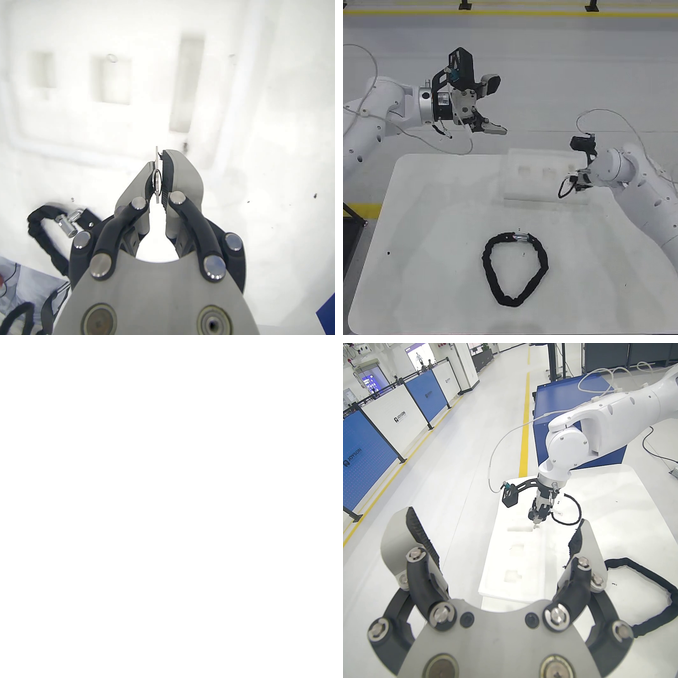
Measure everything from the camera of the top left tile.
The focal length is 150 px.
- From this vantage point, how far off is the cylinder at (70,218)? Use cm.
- 27.5 centimeters
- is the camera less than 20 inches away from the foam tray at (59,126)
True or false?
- true
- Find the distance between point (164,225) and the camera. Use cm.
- 27.1 centimeters
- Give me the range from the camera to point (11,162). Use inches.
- 10.8 inches
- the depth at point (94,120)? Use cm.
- 18.2 centimeters
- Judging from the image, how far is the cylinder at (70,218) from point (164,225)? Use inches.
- 6.9 inches
